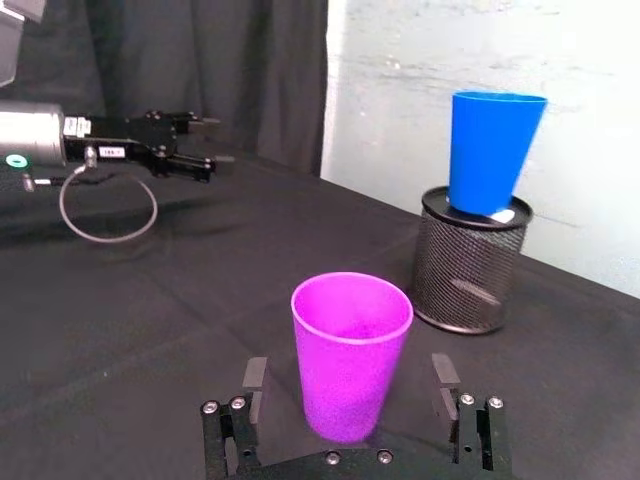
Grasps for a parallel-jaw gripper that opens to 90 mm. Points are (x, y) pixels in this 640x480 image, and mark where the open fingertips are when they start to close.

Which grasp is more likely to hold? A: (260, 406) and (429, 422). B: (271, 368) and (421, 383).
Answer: B

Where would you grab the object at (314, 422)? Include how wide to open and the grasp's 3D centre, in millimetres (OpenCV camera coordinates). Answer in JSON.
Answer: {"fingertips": [[271, 337], [425, 358]], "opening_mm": 85, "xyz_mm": [15, 59, 217]}

